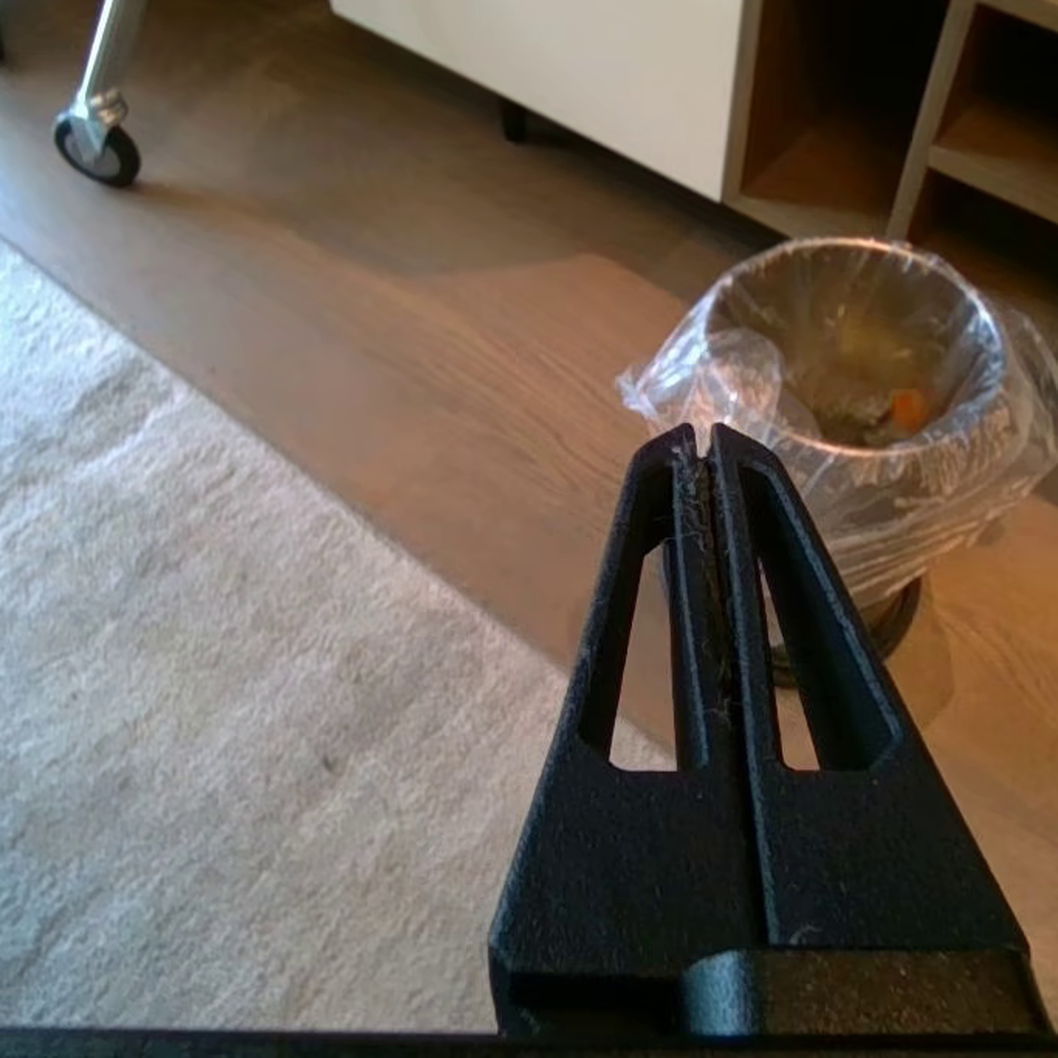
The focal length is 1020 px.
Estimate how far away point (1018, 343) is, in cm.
67.1
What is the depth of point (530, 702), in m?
0.86
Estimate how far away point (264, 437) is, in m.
1.03
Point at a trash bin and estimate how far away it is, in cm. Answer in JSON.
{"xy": [854, 394], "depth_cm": 82.0}
